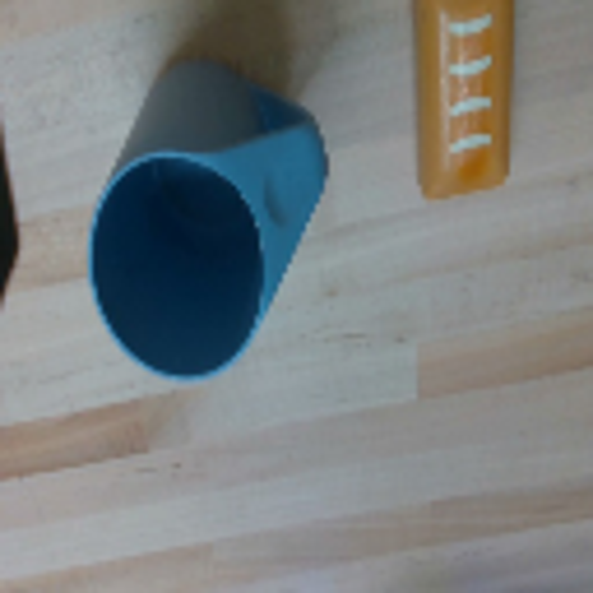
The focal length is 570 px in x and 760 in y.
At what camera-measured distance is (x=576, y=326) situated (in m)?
0.386

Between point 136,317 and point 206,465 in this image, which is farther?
point 206,465

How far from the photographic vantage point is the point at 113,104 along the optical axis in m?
0.336

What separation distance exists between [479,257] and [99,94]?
244 mm

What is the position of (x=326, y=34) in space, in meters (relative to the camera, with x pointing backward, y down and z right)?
(-0.323, -0.109, 0.016)

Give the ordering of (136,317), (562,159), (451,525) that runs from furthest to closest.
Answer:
(451,525)
(562,159)
(136,317)

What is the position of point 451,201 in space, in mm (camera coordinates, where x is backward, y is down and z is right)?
(-357, -44, 96)

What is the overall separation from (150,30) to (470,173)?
0.623 ft

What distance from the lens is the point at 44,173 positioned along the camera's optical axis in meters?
0.349

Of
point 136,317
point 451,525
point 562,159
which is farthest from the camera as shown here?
point 451,525

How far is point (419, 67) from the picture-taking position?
1.047 ft

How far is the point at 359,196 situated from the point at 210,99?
112mm

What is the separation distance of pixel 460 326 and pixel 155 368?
0.713 ft

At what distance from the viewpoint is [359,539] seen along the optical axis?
1.476 feet

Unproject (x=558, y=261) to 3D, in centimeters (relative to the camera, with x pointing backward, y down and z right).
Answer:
(-37.0, -1.6, 16.7)

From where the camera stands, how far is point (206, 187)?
34.9 cm

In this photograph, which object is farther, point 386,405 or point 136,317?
point 386,405

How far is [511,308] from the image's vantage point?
15.01 inches

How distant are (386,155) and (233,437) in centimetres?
18.6

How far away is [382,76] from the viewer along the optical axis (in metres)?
0.329

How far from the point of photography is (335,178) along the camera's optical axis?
0.351 m

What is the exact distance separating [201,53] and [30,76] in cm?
9.9

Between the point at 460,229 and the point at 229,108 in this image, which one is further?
the point at 460,229
